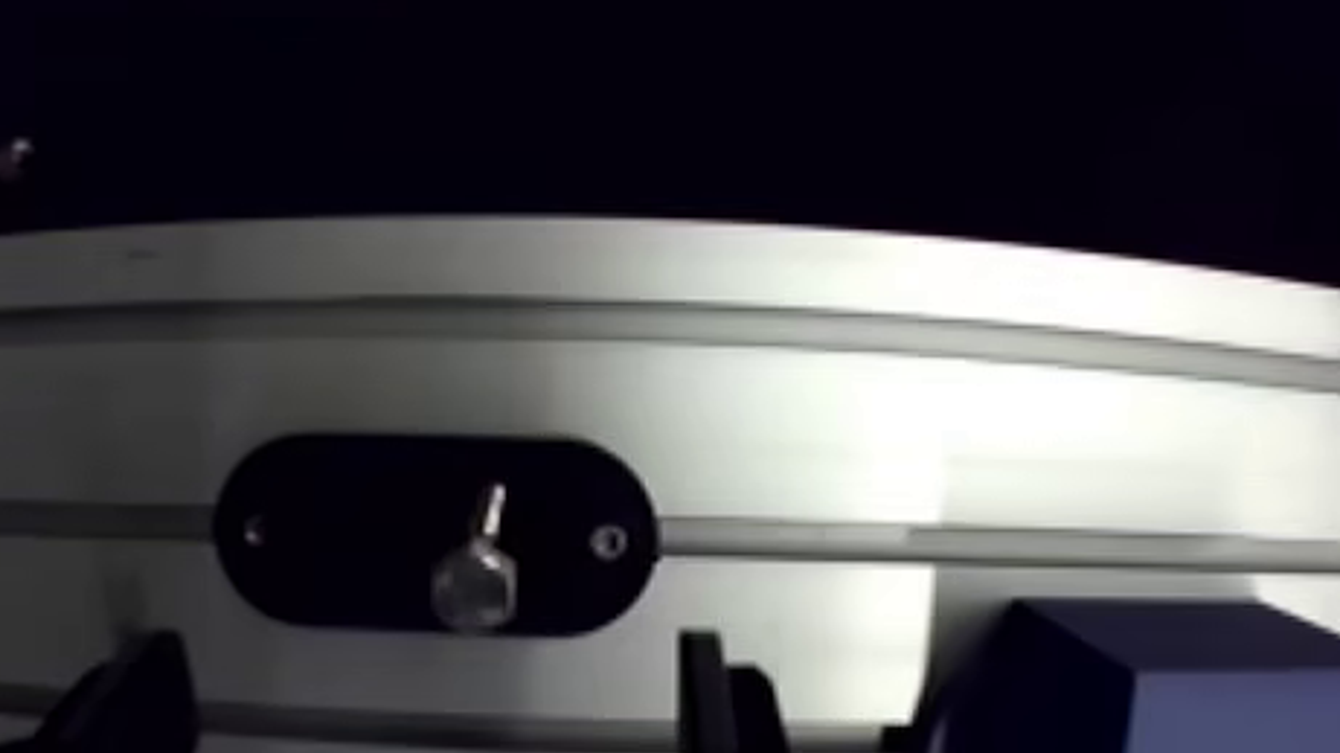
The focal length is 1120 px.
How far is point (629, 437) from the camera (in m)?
0.258
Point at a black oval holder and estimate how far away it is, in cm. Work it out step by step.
Position in the image: (344, 513)
Endpoints: (213, 531), (658, 539)
Span in pixels = √((658 - 213)² + (539 - 531)²) = 445 px
Physical span ≈ 10.4 cm
Distance = focal length · physical span / span in pixels = 1120 · 10.4 / 445 = 26.2 cm
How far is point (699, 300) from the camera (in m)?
0.253
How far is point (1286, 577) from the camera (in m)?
0.265
